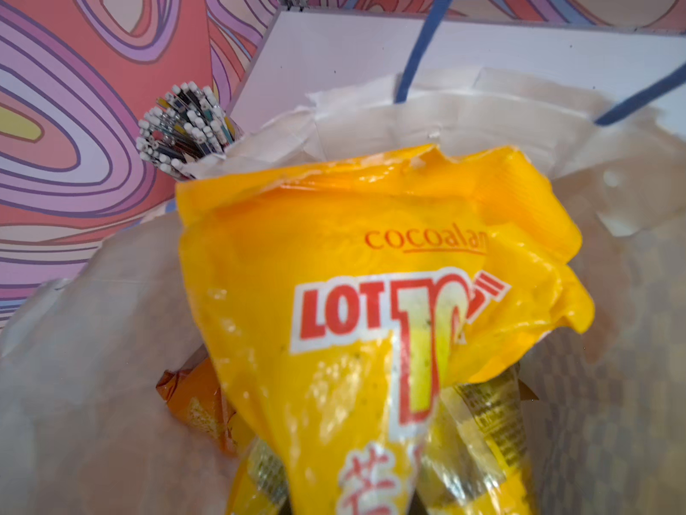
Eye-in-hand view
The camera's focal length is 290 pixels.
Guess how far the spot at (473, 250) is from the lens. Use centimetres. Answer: 8 centimetres
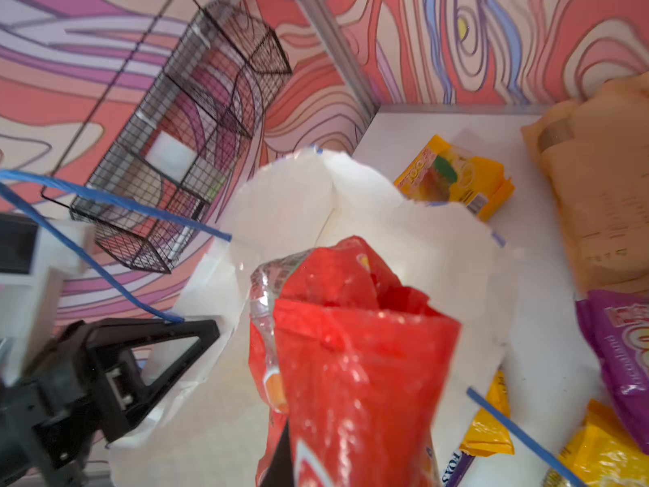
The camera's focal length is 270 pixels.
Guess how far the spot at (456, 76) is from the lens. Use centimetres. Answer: 52 centimetres
